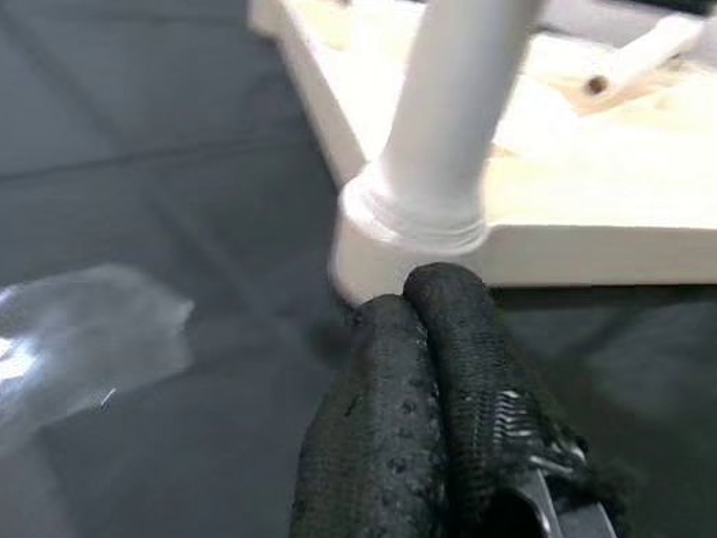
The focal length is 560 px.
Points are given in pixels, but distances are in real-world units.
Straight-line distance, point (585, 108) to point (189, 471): 35 centimeters.
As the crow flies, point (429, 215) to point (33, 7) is 31 centimeters.
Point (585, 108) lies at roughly 38 centimeters from the camera.
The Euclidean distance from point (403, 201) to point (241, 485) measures 10 centimeters.
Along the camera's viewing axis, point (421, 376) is 7 centimeters out.
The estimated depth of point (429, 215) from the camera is 18 centimeters.
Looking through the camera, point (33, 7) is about 34 centimeters away.
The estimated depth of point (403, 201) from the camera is 18 centimeters.
